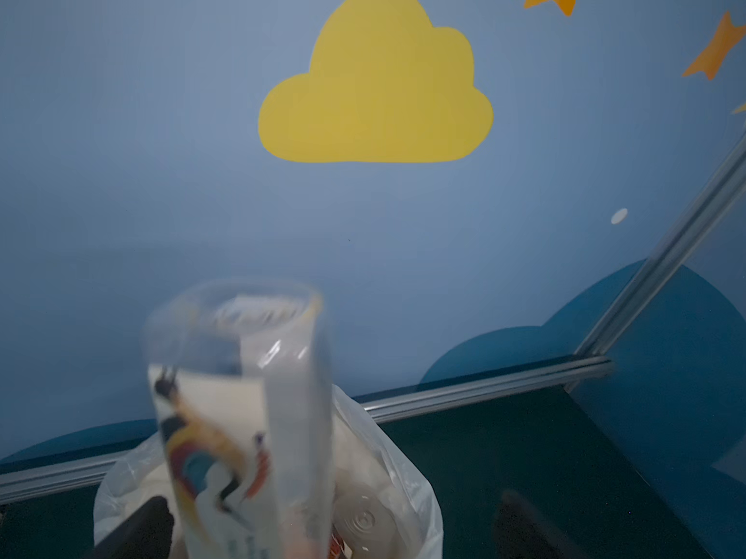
How far across, left or right, is the white bag at (x=370, y=460) from the jaws? Round it. Say it as you would aloud.
=> right: three centimetres
Let me know the depth of the white bag at (x=370, y=460). Round it. Say it as you would aloud.
=> thirty-one centimetres
